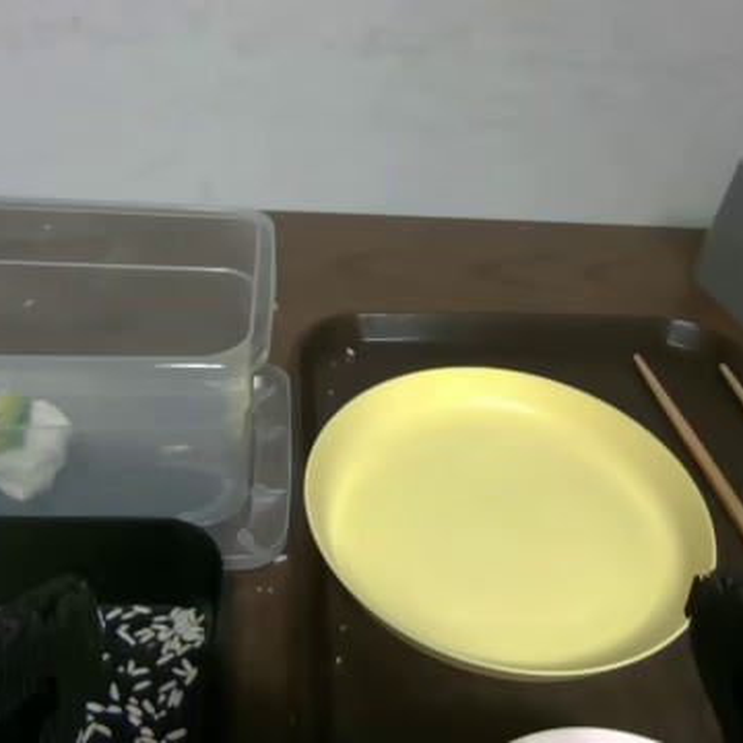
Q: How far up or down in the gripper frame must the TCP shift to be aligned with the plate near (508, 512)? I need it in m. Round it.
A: Go 0.13m down.
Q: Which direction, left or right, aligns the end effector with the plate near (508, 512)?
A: The plate near (508, 512)? right.
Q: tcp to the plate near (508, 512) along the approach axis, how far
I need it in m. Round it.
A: 0.19m more.
